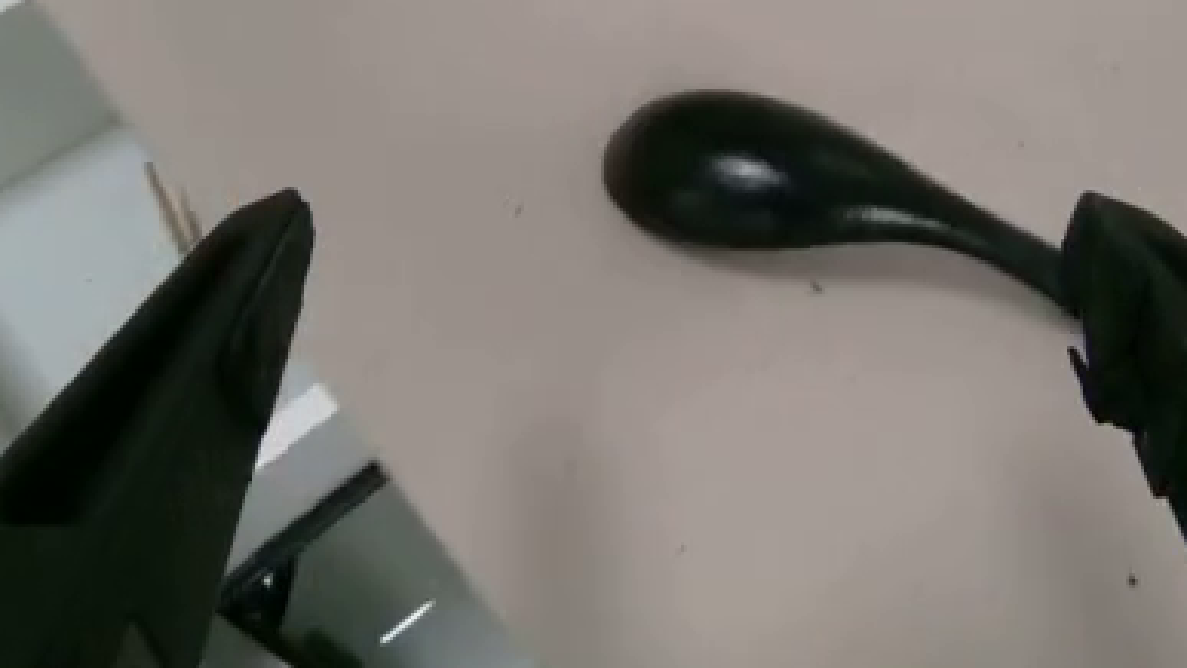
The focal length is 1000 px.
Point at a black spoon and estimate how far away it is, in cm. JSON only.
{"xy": [832, 203], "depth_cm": 22.0}
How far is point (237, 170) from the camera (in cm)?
23.7
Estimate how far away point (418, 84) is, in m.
0.249
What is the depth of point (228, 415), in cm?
9.7
